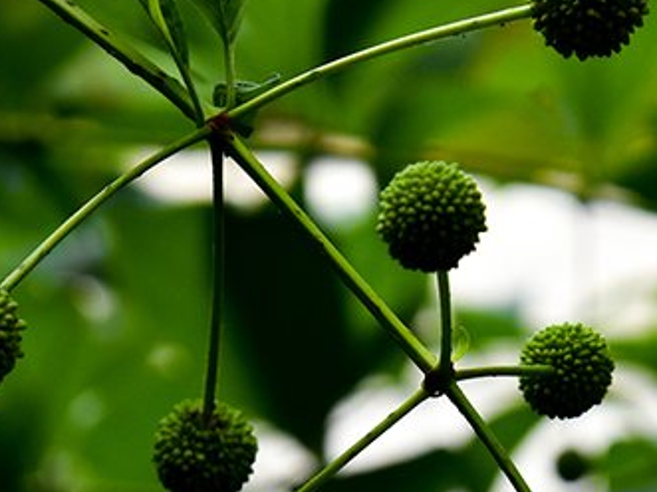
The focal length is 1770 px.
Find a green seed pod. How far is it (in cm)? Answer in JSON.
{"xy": [431, 217], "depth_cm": 19.3}
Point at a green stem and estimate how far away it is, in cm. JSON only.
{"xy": [382, 52], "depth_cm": 19.2}
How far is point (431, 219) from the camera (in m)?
0.193
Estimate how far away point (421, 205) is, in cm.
19.4
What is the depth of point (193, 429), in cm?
21.5
